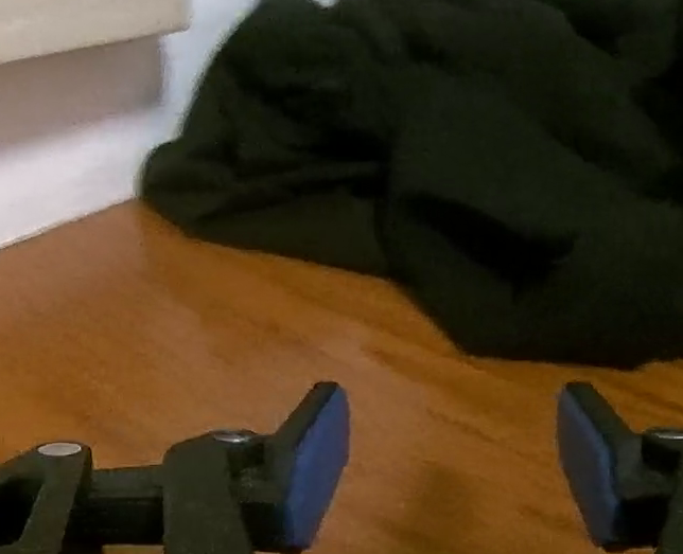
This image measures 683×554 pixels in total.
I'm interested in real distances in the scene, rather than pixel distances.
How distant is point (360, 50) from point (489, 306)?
13.4 centimetres

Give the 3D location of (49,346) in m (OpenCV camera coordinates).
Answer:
(-0.097, 0.024, 0.252)

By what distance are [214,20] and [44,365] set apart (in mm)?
189

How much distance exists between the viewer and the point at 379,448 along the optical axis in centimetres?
23.0

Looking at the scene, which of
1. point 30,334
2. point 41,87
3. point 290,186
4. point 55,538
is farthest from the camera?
point 290,186

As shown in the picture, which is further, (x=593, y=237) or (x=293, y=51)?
(x=293, y=51)

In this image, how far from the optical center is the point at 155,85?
34.1cm

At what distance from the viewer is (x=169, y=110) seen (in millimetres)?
355

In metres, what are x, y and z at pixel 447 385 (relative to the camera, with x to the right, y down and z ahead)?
(0.035, 0.036, 0.262)

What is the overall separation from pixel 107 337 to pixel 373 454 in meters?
0.10

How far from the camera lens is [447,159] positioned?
12.22 inches

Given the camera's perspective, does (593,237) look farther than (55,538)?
Yes

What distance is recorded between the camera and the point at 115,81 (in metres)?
0.32

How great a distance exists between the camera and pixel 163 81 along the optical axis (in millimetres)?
343

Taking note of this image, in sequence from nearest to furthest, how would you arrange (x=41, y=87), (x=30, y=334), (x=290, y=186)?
(x=30, y=334) → (x=41, y=87) → (x=290, y=186)

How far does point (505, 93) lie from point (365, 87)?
63 millimetres

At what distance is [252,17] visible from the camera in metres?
0.35

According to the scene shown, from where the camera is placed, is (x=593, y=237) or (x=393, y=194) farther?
(x=393, y=194)

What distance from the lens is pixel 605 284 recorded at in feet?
0.87

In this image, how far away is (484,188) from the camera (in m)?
0.30

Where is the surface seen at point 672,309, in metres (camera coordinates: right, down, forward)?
(0.118, 0.013, 0.268)
